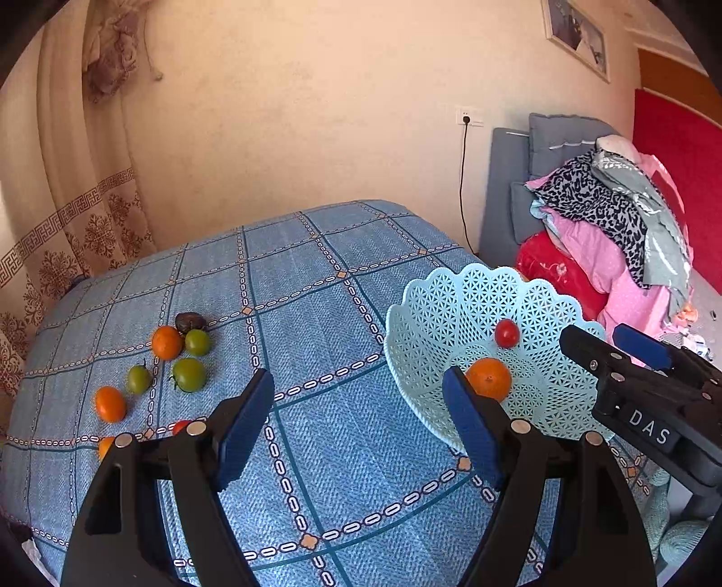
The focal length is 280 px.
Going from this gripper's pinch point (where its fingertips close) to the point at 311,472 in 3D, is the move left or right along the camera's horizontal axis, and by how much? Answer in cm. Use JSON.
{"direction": "left", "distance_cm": 3.5}

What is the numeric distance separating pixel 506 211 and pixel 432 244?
3.919ft

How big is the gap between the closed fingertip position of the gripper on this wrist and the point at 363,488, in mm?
110

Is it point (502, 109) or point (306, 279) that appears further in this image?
point (502, 109)

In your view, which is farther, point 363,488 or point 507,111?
point 507,111

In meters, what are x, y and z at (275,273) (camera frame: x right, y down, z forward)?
(-0.116, -0.034, 0.374)

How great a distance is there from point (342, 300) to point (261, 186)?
3.041ft

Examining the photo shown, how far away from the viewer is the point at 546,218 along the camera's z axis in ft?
3.630

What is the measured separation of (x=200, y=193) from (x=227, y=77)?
491mm

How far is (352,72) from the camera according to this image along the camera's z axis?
2.798 ft

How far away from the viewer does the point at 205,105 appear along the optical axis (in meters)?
0.748

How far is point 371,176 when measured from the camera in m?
1.161

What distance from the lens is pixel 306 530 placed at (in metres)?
0.140

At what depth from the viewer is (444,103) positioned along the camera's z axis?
1032 mm

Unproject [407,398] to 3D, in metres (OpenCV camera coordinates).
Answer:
(0.028, 0.057, 0.149)

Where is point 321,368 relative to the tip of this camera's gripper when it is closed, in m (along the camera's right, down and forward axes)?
(-0.034, 0.031, 0.120)

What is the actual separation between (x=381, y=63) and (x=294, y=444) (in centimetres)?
129.2

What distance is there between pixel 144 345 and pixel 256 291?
170mm

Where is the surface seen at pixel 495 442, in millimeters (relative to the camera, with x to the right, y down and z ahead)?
(39, 41, 64)

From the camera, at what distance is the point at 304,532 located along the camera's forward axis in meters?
0.138

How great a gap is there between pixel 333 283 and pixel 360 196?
3.179 feet

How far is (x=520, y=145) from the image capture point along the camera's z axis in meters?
1.145

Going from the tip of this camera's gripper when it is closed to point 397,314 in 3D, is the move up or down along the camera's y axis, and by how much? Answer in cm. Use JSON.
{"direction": "up", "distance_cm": 2.2}

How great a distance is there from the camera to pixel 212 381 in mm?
241

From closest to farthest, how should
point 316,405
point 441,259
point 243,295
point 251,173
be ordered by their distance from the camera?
point 316,405 < point 243,295 < point 441,259 < point 251,173

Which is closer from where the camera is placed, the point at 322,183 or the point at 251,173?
the point at 251,173

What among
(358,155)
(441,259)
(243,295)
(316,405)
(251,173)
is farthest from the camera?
(358,155)
